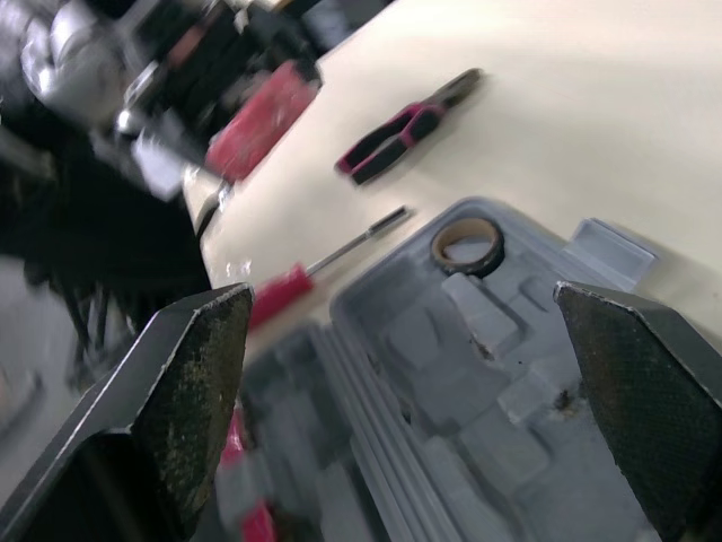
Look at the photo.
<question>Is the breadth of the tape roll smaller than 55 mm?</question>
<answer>Yes.</answer>
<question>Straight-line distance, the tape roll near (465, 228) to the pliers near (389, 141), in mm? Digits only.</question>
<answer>152</answer>
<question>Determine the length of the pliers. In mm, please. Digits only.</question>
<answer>150</answer>
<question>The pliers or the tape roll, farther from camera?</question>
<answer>pliers</answer>
